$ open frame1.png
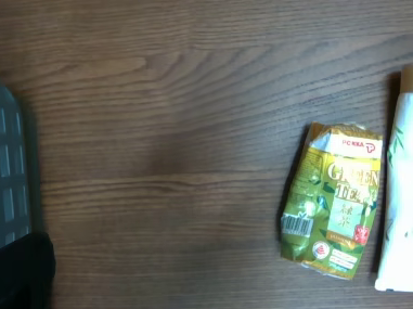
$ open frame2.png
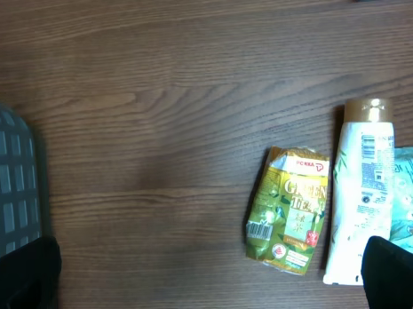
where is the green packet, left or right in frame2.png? right
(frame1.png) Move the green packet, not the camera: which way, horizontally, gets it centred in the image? left
